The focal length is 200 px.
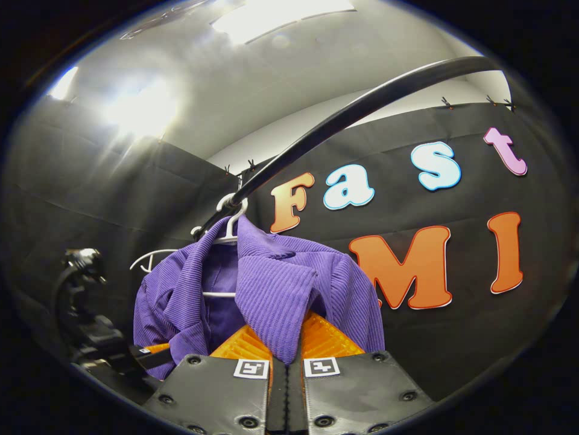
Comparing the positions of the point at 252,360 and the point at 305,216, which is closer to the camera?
the point at 252,360

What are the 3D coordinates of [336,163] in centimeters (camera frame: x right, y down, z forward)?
(23.6, -30.8, 92.1)

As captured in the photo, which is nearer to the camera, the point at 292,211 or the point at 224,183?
the point at 292,211

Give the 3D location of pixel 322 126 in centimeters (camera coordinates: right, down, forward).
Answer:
(3.0, -9.0, 15.0)

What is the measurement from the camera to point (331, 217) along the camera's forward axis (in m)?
0.822

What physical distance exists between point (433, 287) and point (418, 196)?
37.1 centimetres

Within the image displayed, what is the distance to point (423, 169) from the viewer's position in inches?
24.14

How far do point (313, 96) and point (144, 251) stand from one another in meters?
2.171

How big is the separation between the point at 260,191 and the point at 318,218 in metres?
0.513

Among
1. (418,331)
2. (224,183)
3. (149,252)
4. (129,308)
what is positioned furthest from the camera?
(224,183)

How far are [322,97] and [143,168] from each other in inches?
74.18

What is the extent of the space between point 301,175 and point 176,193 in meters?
0.725

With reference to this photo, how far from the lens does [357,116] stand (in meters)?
0.130

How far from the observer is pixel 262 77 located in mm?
1472

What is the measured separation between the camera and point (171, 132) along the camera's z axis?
207.3 centimetres

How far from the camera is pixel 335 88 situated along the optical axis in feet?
5.160

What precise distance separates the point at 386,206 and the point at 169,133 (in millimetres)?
2794

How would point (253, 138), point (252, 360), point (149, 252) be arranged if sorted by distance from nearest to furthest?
point (252, 360) < point (149, 252) < point (253, 138)

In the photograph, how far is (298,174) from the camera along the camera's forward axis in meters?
1.055

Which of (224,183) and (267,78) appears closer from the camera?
(224,183)

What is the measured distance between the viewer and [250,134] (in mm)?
2311

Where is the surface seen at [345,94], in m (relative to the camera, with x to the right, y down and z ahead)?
(0.588, -1.429, 1.552)

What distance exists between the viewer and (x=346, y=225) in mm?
760
